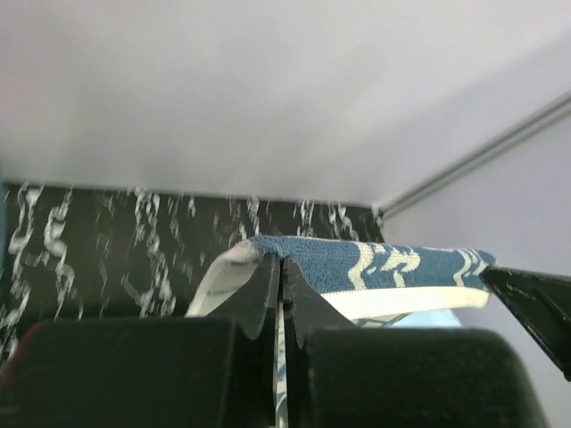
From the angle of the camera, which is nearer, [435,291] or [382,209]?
[435,291]

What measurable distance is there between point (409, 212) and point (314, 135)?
1.580 feet

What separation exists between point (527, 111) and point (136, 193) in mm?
746

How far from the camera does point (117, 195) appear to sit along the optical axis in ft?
1.887

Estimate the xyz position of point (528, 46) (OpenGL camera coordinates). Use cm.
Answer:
(34.3, 24.2, -48.8)

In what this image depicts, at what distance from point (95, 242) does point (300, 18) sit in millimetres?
426

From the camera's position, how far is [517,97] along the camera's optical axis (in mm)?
606

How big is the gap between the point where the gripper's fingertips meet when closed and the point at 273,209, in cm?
60.3

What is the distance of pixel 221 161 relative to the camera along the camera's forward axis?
23.01 inches

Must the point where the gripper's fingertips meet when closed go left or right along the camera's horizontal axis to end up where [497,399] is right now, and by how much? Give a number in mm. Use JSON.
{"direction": "right", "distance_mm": 20}

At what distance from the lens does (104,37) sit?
1.081 feet

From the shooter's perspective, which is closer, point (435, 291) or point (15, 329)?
point (435, 291)

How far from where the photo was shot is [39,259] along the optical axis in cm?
47.7

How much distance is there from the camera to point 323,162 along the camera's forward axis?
670 mm

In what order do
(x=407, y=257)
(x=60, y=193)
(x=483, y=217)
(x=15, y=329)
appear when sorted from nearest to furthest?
(x=407, y=257), (x=15, y=329), (x=60, y=193), (x=483, y=217)

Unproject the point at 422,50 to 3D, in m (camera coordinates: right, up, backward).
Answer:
(0.175, 0.216, -0.445)

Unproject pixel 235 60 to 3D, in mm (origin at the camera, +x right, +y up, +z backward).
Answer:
(-58, 178, -392)

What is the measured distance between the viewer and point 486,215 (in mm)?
779

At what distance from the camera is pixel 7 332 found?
0.426 meters

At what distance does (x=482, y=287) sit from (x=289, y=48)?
1.029 feet

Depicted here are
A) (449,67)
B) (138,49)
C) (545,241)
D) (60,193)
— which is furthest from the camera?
(545,241)

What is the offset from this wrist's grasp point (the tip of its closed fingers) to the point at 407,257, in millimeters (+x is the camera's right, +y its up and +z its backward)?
(73, -4, -57)

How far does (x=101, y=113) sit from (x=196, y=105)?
0.114 m

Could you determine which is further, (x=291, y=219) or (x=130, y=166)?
(x=291, y=219)

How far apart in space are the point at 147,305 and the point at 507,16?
626 millimetres

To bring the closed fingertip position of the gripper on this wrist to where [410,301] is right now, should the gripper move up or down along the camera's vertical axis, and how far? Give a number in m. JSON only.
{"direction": "down", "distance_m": 0.031}

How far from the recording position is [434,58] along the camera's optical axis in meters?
0.463
